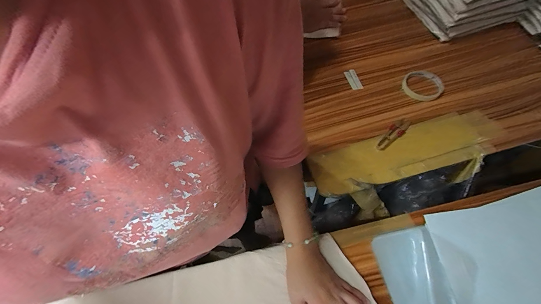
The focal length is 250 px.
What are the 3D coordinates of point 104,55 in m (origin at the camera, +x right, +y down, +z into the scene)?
(-0.090, -0.053, 0.134)

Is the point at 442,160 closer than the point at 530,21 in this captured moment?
Yes

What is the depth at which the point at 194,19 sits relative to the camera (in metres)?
0.145

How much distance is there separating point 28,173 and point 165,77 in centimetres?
10.4

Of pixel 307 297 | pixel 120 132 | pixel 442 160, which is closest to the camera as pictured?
pixel 120 132

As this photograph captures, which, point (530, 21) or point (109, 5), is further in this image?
point (530, 21)

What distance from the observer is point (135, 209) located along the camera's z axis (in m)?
0.207

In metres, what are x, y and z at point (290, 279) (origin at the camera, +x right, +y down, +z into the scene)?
(0.030, 0.188, 0.366)

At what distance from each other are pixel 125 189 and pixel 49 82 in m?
0.095

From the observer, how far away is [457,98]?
568mm

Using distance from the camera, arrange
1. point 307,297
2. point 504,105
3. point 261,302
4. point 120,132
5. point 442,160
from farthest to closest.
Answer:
point 504,105 > point 442,160 > point 261,302 > point 307,297 > point 120,132

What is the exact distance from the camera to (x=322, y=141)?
20.80 inches

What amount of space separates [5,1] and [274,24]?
0.147 meters

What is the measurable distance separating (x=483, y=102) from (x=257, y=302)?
0.639 meters

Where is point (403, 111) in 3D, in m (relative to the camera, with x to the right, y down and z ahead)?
(0.298, -0.090, 0.555)

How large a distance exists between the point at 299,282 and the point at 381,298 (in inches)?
5.34

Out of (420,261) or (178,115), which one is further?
(420,261)

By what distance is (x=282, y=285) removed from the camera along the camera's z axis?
1.303 ft

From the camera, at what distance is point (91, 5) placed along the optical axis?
0.400ft

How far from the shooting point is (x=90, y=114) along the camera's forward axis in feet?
0.486

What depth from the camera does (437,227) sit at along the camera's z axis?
402 mm

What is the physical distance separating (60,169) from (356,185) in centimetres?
43.9

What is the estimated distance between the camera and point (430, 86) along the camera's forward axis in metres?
0.577
